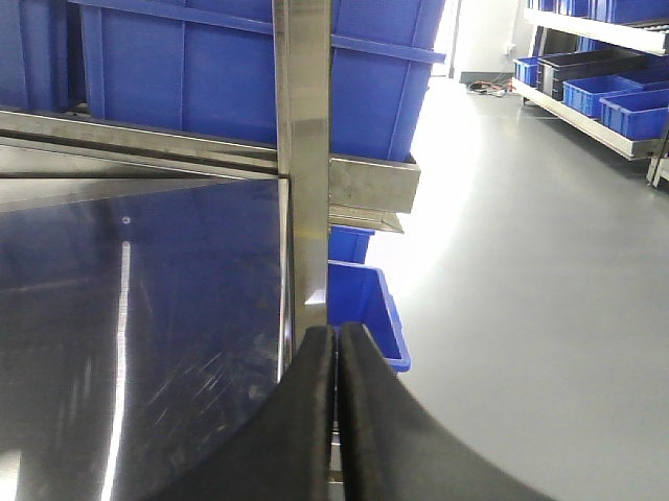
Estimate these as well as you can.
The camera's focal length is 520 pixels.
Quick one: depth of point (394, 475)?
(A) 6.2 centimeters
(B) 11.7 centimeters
A
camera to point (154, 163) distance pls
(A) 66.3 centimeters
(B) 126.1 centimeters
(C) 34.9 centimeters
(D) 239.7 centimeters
A
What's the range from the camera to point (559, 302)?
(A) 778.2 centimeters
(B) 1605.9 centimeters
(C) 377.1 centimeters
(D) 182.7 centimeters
D
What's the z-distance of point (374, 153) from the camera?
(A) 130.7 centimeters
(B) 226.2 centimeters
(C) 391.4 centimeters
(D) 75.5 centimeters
D
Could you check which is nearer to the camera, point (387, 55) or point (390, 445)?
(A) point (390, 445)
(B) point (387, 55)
A
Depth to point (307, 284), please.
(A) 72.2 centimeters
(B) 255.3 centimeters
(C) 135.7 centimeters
A
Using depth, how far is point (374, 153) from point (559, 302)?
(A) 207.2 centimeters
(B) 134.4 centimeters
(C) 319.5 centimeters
B
